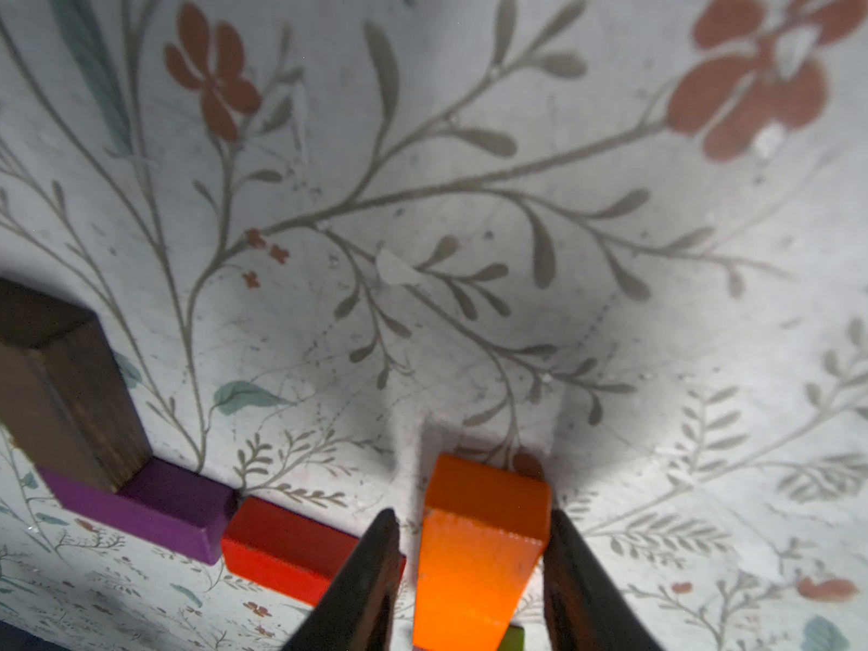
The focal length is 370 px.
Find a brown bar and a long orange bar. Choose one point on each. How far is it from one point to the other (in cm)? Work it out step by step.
Brown bar: pixel (45, 374), depth ~ 8.7 cm
Long orange bar: pixel (487, 507), depth ~ 8.5 cm
Offset across the image ~ 10.9 cm
Depth offset = 8.7 - 8.5 = 0.2 cm
Distance = sqrt(offset across the image**2 + depth offset**2) = sqrt(10.9**2 + 0.2**2) = 10.9 cm
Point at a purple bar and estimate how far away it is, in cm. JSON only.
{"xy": [176, 509], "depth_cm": 12.0}
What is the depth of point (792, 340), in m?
0.06
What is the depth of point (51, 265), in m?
0.09
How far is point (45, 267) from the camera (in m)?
0.09
